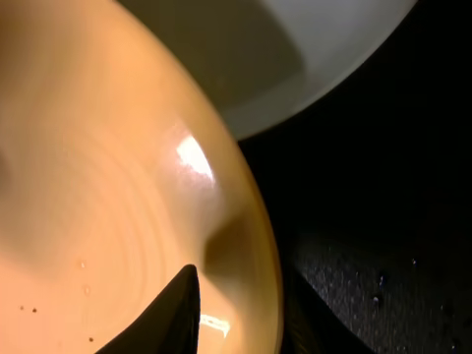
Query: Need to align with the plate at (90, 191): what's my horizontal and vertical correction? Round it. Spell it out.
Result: left by five centimetres, up by two centimetres
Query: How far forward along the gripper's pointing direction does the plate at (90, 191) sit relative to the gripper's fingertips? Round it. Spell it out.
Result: three centimetres
